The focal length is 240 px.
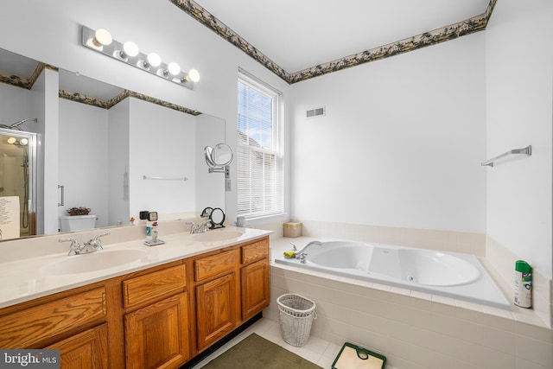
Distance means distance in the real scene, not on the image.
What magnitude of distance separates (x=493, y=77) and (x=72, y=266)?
3332 mm

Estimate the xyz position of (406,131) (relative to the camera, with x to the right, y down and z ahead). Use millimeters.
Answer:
(1413, -573, 2633)

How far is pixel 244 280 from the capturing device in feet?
6.25

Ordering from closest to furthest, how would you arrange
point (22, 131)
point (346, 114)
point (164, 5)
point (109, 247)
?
point (22, 131) → point (109, 247) → point (164, 5) → point (346, 114)

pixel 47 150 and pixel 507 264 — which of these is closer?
pixel 47 150

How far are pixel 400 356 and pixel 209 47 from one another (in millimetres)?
2926

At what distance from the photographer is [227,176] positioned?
2.45 meters

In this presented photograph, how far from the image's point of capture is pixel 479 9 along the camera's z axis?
7.16 ft

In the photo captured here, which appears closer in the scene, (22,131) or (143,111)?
(22,131)

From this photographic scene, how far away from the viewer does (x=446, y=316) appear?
1487 mm

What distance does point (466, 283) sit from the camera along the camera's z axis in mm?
1700

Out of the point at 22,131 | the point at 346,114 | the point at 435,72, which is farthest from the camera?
the point at 346,114

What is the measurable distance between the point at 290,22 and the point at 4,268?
8.89ft

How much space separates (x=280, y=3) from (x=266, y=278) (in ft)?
7.92

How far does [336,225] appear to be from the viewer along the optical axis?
3.05 m

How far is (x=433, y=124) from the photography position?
2.51 m

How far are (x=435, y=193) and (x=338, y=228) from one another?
112 centimetres

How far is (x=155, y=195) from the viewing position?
186 centimetres

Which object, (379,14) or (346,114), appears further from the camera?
(346,114)

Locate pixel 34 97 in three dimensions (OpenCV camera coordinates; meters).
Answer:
(-1.32, -0.48, 1.33)

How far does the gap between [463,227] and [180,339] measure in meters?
2.63

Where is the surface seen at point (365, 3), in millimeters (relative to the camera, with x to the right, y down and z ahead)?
(777, -1569, 2105)

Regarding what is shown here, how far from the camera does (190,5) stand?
6.86 feet
